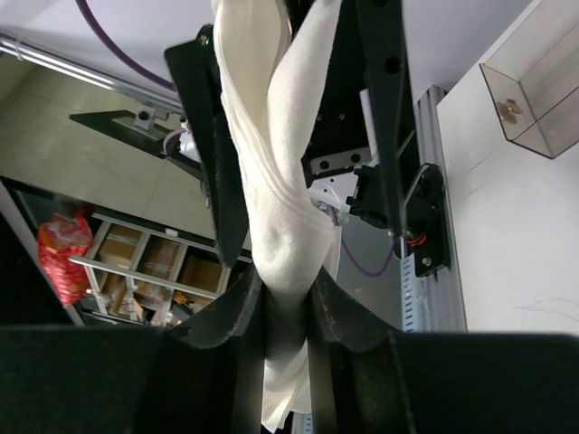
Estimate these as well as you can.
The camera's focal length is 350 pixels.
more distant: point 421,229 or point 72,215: point 72,215
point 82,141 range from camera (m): 2.75
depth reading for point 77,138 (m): 2.75
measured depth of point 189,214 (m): 2.80
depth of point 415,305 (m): 0.55
